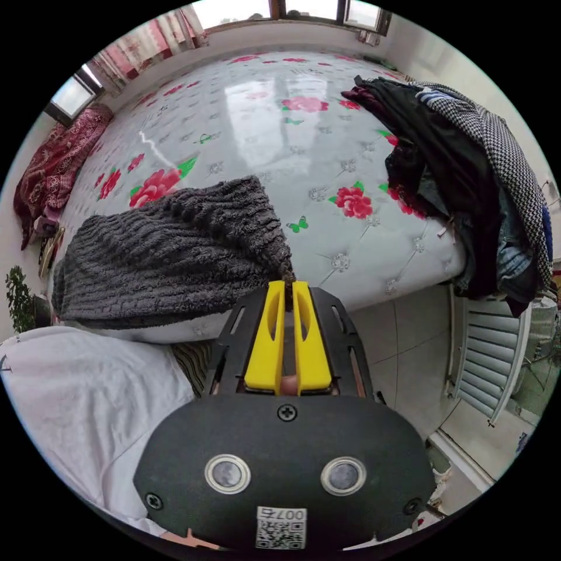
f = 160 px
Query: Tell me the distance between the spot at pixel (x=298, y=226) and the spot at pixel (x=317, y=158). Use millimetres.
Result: Close to 168 mm.
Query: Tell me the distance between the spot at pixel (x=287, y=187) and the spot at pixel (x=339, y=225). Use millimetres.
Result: Close to 119 mm.
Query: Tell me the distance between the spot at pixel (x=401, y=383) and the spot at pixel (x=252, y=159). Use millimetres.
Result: Close to 1522 mm.
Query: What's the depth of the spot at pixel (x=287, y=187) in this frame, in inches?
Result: Close to 10.7 in.
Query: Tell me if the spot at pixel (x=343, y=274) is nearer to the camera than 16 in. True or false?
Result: true
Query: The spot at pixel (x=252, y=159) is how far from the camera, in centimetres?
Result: About 27.9 cm from the camera.
